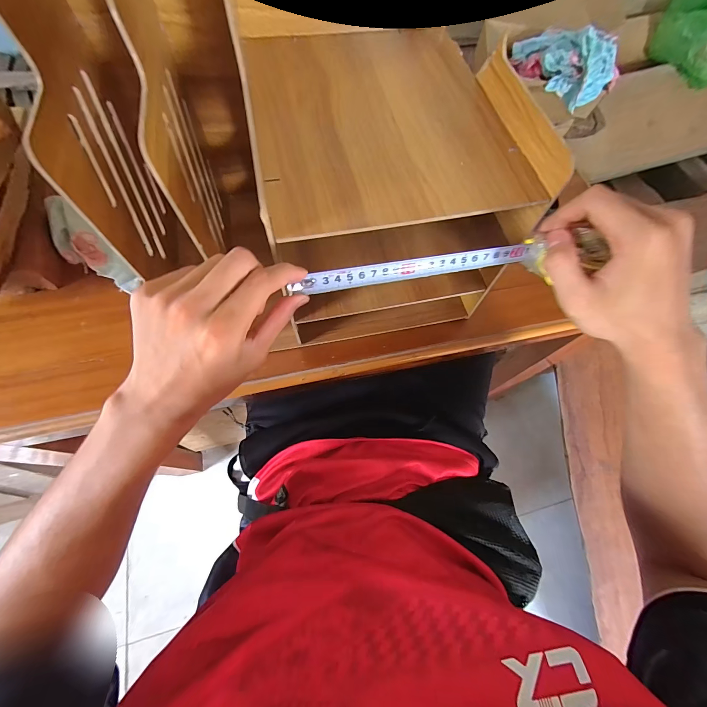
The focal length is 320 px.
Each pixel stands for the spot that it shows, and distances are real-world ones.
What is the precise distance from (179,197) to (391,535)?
0.38 metres

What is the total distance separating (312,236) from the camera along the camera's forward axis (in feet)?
0.80

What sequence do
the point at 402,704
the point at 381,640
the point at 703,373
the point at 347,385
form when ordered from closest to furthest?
1. the point at 402,704
2. the point at 381,640
3. the point at 703,373
4. the point at 347,385

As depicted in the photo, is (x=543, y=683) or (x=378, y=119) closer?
(x=543, y=683)

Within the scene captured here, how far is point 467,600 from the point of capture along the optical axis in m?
0.21

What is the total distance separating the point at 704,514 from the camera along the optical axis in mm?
260

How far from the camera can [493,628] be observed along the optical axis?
0.20 m

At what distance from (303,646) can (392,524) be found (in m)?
0.15

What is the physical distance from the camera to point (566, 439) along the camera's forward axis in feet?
2.48

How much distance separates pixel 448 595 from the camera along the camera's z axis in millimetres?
221

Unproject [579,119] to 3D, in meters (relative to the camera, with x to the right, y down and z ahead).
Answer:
(0.572, -0.593, 0.803)

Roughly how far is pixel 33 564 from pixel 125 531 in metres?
0.06

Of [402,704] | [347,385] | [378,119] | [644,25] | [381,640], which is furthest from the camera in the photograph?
[644,25]

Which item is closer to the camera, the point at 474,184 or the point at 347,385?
the point at 474,184

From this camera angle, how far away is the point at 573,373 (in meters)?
0.75

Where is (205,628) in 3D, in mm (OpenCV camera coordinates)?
(-111, 207, 240)

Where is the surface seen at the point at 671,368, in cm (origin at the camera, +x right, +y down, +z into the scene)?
(23.9, 1.1, 23.8)

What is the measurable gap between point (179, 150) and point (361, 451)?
0.39 m

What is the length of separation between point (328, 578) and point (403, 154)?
35.7cm

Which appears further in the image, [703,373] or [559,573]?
[559,573]

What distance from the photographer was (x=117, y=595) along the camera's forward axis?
2.741 feet

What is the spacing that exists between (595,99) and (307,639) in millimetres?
1133

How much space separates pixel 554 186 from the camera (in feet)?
0.85
